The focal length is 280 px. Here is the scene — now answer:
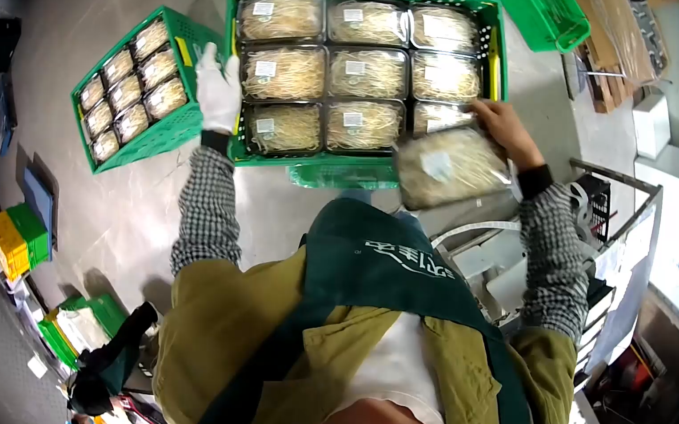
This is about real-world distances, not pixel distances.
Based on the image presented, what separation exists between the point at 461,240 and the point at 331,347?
1584mm

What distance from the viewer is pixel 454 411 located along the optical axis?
147 mm

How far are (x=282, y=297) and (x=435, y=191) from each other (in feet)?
0.864

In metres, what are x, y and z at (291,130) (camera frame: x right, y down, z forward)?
(-0.105, -0.181, 0.583)

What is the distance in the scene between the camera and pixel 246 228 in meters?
1.493

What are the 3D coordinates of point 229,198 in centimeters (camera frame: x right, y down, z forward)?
(-17.2, -2.0, 40.8)

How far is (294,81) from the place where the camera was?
1.613 feet

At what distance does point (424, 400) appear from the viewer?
156 mm

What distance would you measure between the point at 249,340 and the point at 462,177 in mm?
347

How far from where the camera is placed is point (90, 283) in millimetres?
1448

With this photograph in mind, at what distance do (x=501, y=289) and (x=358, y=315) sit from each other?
1.103 meters

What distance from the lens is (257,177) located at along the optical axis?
1449 mm

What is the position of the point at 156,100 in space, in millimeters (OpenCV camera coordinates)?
(-593, -358, 696)

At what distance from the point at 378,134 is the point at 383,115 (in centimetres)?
4.4

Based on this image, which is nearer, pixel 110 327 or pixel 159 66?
pixel 159 66

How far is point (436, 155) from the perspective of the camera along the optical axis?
39.0 cm

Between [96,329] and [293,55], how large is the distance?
7.950ft

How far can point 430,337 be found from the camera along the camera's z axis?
217mm

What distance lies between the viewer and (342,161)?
57.8 centimetres
